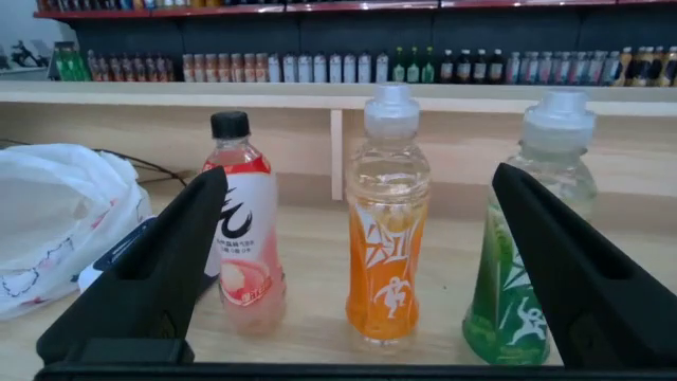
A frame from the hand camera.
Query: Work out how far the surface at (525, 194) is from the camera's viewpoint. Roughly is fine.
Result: The z-distance from the camera to the surface at (525, 194) is 107 millimetres.
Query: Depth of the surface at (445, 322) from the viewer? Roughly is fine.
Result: The surface at (445, 322) appears at a camera distance of 356 millimetres.
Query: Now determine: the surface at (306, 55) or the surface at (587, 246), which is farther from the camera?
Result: Measured from the camera, the farther of the surface at (306, 55) and the surface at (587, 246) is the surface at (306, 55).
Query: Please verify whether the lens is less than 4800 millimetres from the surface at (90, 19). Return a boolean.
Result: true
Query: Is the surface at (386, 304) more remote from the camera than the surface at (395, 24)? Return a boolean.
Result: false
